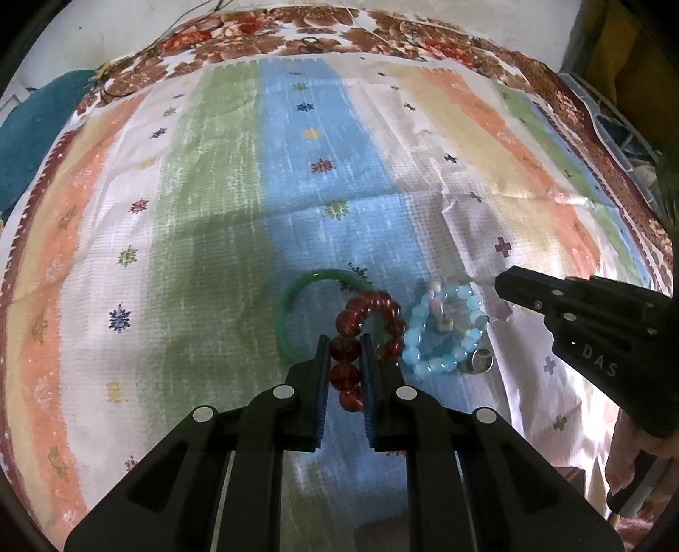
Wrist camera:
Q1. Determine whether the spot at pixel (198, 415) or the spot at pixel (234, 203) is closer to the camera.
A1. the spot at pixel (198, 415)

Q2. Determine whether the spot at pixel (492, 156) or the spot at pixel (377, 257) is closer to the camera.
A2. the spot at pixel (377, 257)

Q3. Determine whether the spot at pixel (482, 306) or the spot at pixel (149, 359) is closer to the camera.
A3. the spot at pixel (149, 359)

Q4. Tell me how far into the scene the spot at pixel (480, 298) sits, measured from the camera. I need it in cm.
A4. 18.5 centimetres

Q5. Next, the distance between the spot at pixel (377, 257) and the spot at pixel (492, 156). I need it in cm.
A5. 23.4 centimetres

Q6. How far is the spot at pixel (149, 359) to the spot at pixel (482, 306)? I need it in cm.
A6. 24.9 centimetres

